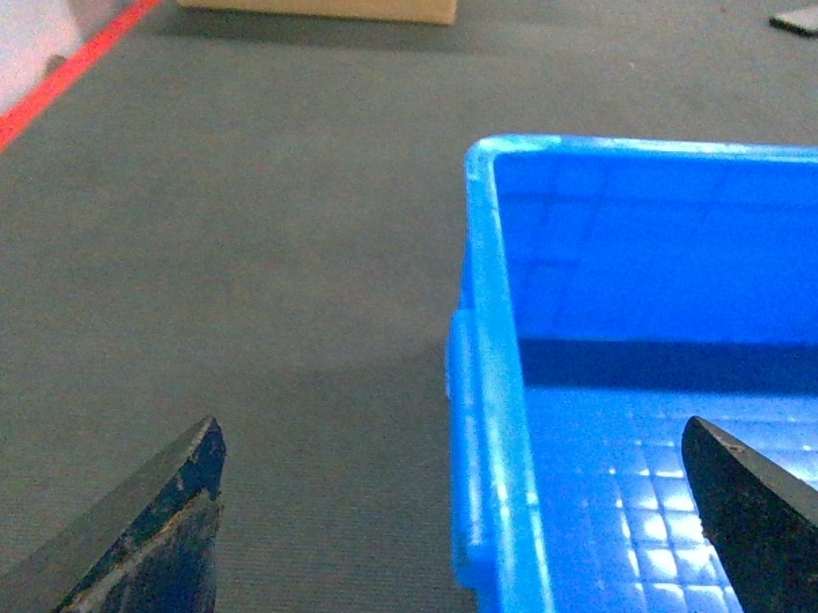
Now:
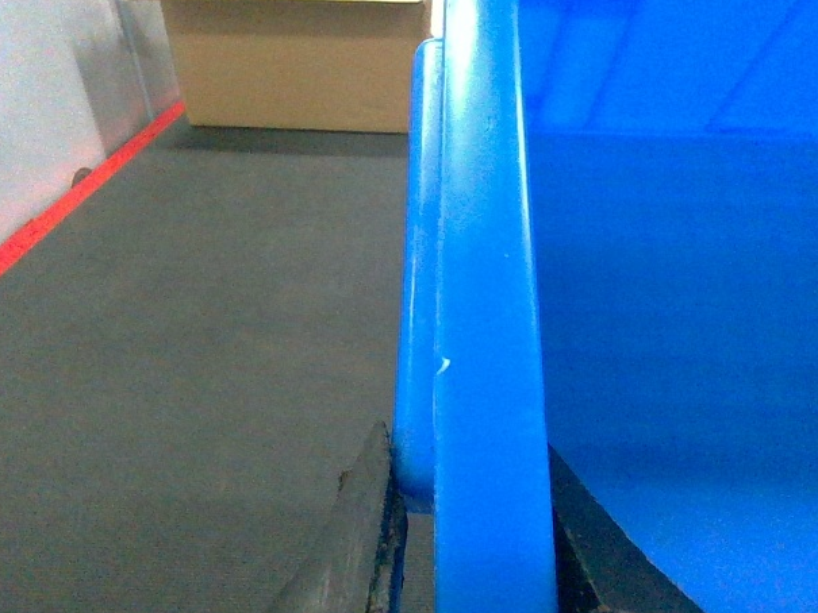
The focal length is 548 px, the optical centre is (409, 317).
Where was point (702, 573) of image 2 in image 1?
hidden
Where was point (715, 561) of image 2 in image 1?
hidden
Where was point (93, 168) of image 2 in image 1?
[69, 56]
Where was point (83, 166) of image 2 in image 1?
[56, 54]
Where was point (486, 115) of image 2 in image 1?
moved
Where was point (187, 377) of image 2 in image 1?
[192, 306]
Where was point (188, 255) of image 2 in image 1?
[186, 163]
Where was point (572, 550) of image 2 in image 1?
on the gripper
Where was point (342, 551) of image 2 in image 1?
on the gripper
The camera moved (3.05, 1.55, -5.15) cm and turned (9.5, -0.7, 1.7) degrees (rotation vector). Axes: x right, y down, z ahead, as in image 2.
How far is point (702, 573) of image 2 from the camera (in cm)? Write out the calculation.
Same point in image 1: hidden, so can't triangulate
Depth ≈ 21.0 cm
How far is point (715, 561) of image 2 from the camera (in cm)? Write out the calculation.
Same point in image 1: hidden, so can't triangulate
Depth ≈ 21.3 cm
